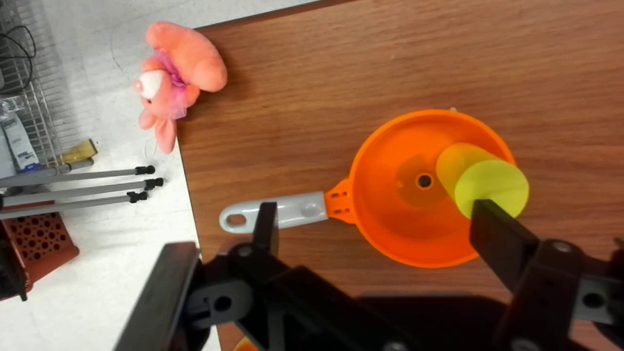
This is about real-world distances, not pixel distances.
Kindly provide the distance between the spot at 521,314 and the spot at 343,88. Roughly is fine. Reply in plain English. approx 179 mm
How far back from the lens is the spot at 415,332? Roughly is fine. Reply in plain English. Looks like 79 mm.
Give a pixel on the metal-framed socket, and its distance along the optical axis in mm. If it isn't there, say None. None
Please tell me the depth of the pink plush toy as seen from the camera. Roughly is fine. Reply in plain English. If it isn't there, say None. Close to 224 mm.
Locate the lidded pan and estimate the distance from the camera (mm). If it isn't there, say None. None
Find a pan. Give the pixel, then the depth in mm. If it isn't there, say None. 414,234, 220 mm
